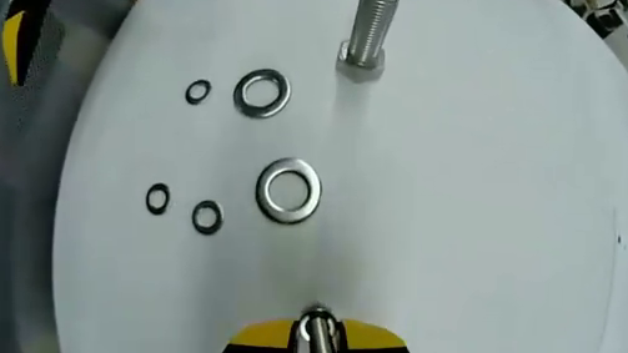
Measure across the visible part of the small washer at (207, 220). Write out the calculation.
Physical span ~ 2.0 cm
Edge pixels: (207, 200), (207, 235)
Span in pixels = 235 - 200 = 35 px
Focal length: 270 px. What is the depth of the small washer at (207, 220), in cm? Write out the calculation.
Distance = focal length * physical span / span in pixels = 270 * 2.0 / 35 = 15.4 cm
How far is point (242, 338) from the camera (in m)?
0.084
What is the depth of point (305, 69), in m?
0.156
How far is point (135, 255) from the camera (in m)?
0.139
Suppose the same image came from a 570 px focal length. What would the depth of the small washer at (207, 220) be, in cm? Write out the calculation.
Distance = focal length * physical span / span in pixels = 570 * 2.0 / 35 = 32.6 cm
